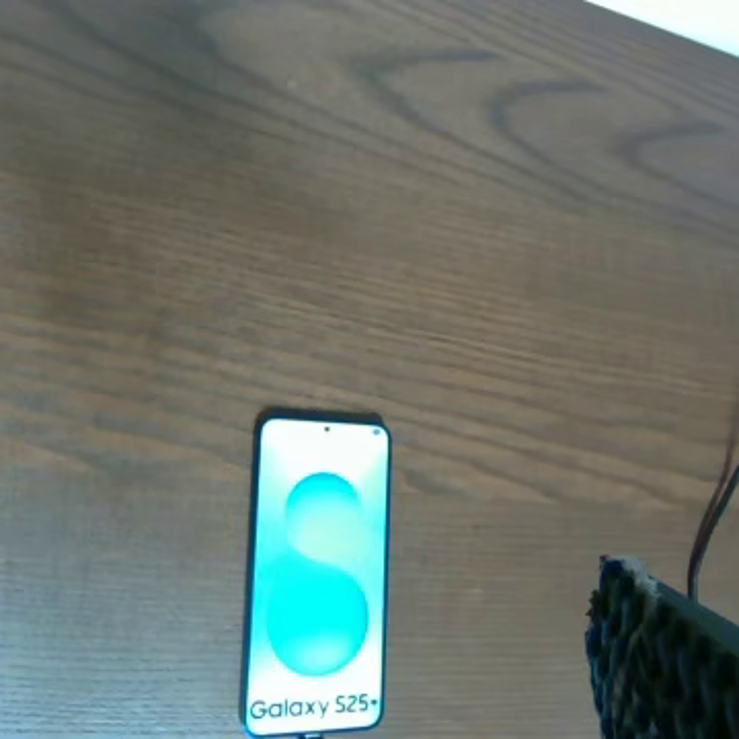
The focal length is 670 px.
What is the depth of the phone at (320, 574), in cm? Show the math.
Actual size: about 7.4 cm
Edges: (249, 571), (386, 578)
Apparent size = sqrt((386 - 249)^2 + (578 - 571)^2) = 137 px
Distance = focal length * actual size / apparent size = 670 * 7.4 / 137 = 36.2 cm
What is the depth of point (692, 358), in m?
0.456
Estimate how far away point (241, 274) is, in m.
0.356
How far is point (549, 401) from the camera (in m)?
0.412
